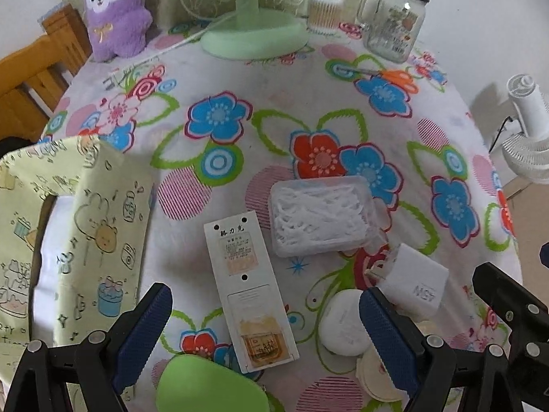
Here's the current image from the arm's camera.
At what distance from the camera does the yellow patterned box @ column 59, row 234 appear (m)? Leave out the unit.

0.204

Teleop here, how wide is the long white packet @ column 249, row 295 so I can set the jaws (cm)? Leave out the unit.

4.4

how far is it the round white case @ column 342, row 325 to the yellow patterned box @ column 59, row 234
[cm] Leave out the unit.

29.3

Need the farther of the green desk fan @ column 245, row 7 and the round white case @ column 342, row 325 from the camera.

green desk fan

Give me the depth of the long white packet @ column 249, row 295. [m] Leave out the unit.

0.175

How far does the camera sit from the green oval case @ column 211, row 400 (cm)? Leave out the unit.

15.1

